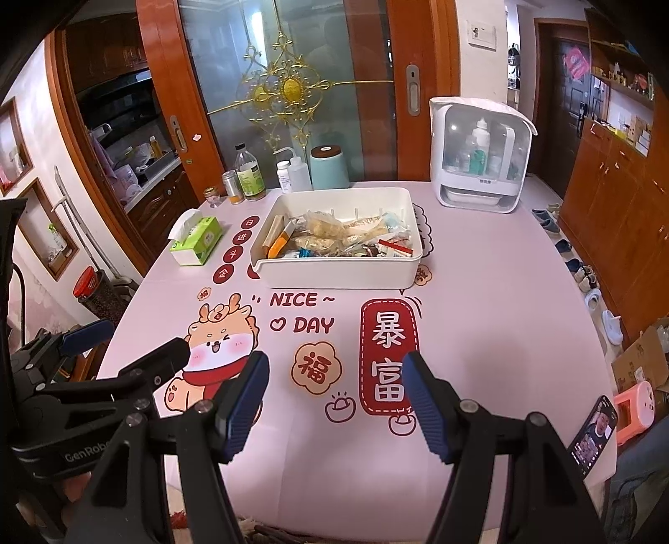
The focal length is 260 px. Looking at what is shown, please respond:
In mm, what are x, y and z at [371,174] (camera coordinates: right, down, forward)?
(124, -386, 804)

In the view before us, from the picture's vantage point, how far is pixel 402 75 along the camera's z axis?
1.676 feet

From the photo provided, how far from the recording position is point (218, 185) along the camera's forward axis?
0.837 m

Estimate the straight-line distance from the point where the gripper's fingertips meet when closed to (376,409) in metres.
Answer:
0.256

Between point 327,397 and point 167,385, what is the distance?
0.309 m

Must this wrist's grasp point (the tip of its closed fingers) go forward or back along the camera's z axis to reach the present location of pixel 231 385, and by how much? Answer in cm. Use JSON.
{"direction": "back", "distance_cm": 3.7}

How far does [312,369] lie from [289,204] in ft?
1.364

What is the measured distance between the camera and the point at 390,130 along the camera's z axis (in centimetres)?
66.7

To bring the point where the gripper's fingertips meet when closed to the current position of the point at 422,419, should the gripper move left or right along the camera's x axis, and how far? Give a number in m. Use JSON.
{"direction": "right", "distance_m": 0.035}

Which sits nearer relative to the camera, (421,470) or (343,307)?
(421,470)

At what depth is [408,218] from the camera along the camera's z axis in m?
0.523

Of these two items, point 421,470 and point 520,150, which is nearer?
point 421,470

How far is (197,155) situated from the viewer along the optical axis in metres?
0.745

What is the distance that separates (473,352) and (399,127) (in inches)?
25.56

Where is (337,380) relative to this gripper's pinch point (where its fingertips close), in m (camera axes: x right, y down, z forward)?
(0.002, 0.105, 0.245)

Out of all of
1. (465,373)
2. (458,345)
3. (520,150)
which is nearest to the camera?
(465,373)

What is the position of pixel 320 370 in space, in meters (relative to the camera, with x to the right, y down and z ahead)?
(-0.024, 0.130, 0.388)

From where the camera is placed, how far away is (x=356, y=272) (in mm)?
441

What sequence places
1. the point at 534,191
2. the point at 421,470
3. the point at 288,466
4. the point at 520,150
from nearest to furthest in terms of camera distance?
the point at 421,470, the point at 288,466, the point at 520,150, the point at 534,191

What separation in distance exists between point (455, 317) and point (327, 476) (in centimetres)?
33.1

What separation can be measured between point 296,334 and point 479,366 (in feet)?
1.033

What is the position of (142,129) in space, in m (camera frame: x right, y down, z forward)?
(-1.604, -1.315, 1.351)

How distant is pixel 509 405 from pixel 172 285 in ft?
2.521

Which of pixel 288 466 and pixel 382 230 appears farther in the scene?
pixel 382 230

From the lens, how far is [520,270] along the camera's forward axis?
1.518 ft

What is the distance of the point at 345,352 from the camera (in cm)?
40.4

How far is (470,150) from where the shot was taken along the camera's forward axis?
1.672 ft
